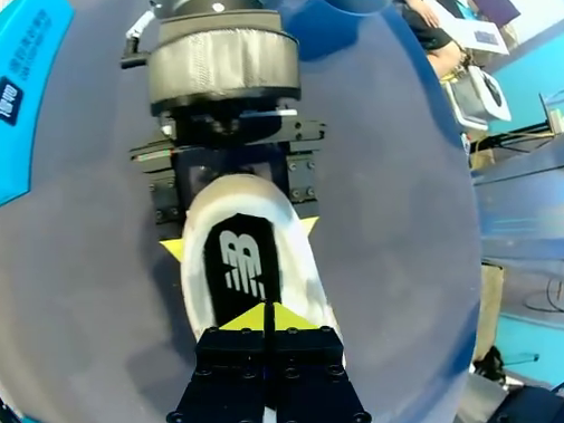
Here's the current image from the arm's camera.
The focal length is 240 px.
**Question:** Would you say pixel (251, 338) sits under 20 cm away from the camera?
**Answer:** Yes.

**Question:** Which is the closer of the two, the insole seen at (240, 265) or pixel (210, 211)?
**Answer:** pixel (210, 211)

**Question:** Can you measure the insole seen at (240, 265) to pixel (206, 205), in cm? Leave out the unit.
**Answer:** 9

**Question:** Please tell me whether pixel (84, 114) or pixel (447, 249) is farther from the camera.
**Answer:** pixel (447, 249)

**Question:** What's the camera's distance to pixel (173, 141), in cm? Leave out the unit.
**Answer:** 14

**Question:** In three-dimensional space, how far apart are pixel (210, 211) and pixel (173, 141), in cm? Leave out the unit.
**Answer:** 7

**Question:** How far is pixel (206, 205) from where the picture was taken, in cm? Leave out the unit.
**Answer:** 11

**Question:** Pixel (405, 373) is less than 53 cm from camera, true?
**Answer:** Yes.

